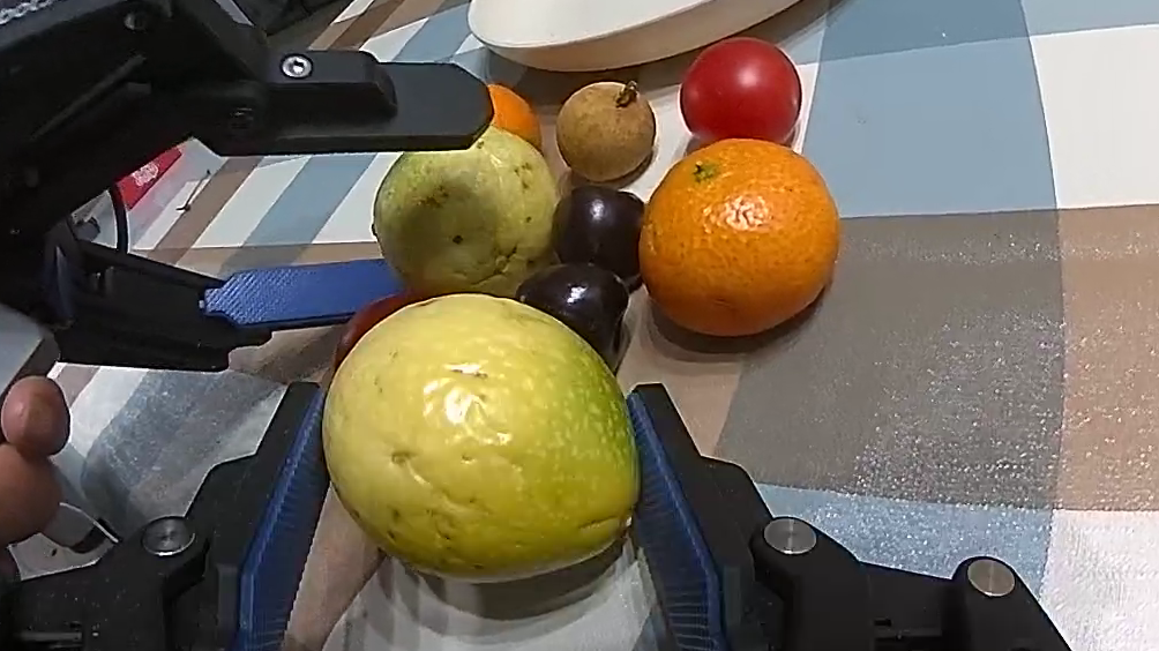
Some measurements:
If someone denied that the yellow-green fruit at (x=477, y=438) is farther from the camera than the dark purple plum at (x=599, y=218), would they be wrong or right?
right
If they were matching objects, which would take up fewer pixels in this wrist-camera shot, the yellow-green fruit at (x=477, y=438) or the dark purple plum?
the dark purple plum
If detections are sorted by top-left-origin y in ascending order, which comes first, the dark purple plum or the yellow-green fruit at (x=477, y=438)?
the dark purple plum
